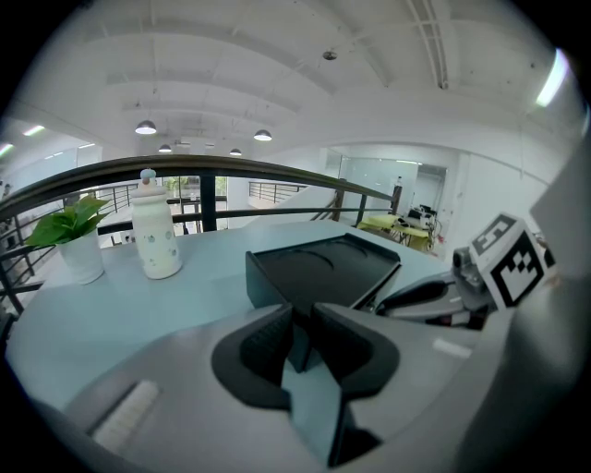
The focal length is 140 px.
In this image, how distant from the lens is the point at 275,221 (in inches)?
90.80

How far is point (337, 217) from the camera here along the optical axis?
11.664 feet

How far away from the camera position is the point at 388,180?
4012 mm

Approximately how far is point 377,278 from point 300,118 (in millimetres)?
5375

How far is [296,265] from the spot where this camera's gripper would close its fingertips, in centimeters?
8.6

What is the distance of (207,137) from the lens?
4.37 metres

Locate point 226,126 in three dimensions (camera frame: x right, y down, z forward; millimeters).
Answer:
(-2876, -4331, 4263)

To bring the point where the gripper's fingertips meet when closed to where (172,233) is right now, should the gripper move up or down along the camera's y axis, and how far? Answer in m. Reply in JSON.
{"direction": "up", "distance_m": 0.058}

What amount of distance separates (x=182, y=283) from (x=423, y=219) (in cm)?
162.7

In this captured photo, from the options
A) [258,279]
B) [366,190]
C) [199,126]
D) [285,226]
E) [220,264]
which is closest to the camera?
[258,279]

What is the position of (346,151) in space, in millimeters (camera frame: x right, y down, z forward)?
(1669, -2989, 4375)

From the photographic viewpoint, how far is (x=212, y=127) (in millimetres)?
4114

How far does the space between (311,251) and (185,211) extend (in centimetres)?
850.3

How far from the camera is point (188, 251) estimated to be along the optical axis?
1.041 ft

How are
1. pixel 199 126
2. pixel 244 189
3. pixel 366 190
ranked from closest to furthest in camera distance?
pixel 366 190 → pixel 199 126 → pixel 244 189

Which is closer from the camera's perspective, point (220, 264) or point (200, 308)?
point (200, 308)

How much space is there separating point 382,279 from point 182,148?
7083 mm

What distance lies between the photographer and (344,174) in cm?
509.8

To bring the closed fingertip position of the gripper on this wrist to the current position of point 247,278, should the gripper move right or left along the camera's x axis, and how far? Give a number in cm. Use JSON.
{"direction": "left", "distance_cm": 8.8}

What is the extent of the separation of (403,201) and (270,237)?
488.6cm

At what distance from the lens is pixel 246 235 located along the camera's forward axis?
478mm

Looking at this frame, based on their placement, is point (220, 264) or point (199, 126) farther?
point (199, 126)

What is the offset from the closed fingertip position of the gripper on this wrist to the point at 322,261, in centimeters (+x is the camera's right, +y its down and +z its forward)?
(2.8, -1.2, 10.5)

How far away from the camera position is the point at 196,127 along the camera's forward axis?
3866 mm

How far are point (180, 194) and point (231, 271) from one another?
7900mm

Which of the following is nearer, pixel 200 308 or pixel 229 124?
pixel 200 308

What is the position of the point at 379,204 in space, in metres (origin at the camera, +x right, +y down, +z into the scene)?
(2.630, -1.038, 4.199)
